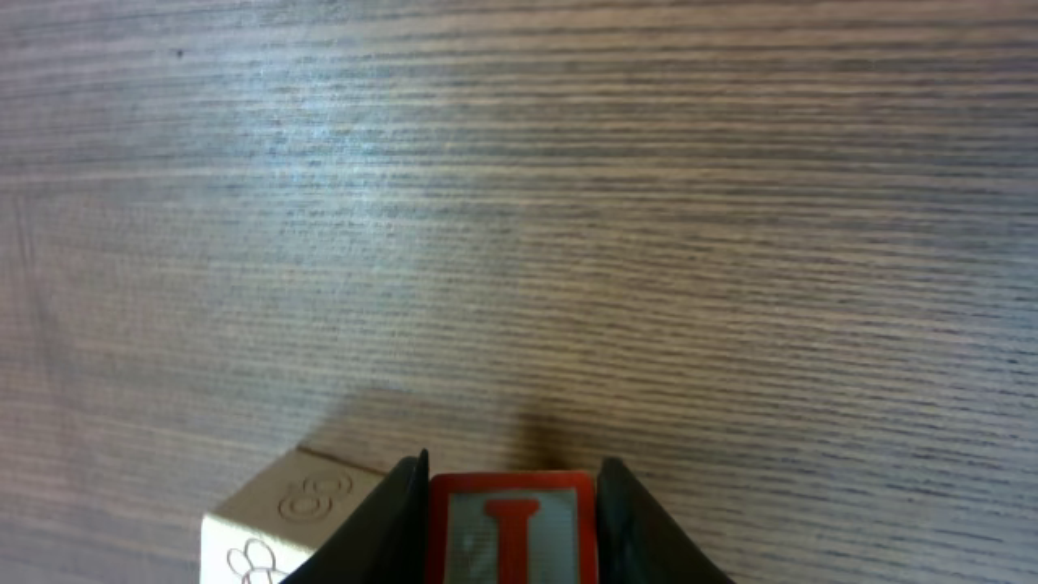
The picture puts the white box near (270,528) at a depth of 104 millimeters.
